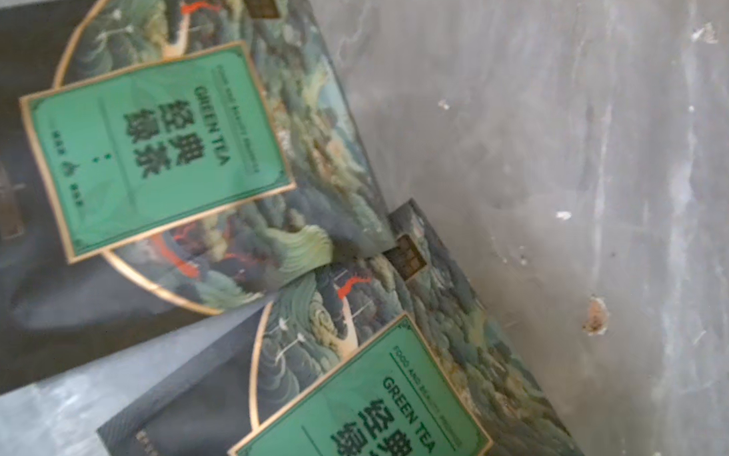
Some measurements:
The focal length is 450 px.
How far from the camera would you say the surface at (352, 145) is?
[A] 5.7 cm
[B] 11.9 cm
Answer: B
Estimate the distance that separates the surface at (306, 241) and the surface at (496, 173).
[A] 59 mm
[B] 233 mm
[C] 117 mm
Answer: A
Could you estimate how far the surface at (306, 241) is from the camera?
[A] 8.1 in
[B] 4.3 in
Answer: B
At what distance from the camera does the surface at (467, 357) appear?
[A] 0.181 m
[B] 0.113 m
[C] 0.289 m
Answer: B
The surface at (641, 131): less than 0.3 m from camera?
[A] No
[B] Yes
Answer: B
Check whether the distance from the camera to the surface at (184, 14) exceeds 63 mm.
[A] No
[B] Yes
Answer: B
